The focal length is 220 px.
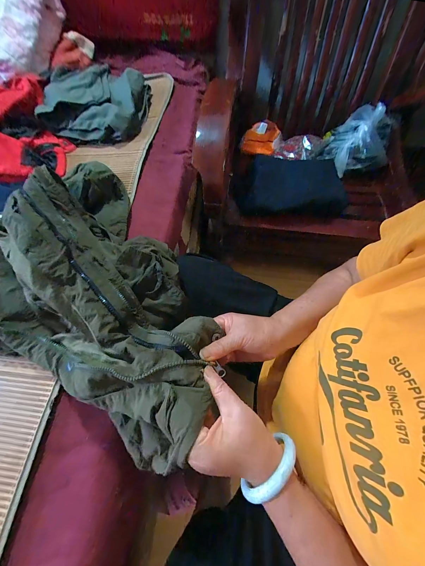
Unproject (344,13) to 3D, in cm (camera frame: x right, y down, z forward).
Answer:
(30.3, -61.8, 50.6)

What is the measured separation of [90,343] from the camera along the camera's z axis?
32.7 centimetres

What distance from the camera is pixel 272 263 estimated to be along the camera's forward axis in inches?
31.94

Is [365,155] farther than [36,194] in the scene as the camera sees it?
Yes

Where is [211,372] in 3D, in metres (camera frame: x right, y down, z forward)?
(-0.001, 0.108, 0.267)

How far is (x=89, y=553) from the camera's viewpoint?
0.256m

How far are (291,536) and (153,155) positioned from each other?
0.718m

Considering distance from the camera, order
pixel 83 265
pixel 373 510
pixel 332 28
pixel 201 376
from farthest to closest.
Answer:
1. pixel 332 28
2. pixel 83 265
3. pixel 201 376
4. pixel 373 510

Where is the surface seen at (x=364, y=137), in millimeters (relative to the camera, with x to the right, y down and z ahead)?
(437, -418, 634)

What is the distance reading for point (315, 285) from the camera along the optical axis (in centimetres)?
38.9

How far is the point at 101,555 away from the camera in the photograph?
26.0 centimetres

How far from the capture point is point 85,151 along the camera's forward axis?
1.922 ft

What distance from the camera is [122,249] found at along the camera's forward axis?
1.229 feet

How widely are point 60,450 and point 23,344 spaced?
158mm

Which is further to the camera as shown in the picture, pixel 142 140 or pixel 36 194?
pixel 142 140

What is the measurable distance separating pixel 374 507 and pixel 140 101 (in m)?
0.885

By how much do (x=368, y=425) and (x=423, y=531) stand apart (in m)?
0.062

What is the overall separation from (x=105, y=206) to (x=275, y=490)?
0.532 metres

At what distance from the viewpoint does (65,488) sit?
0.910 ft

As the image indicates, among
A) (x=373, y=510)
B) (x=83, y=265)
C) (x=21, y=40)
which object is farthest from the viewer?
(x=21, y=40)

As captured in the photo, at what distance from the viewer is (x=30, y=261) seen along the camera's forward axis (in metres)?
0.310

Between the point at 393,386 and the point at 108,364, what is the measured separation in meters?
0.326
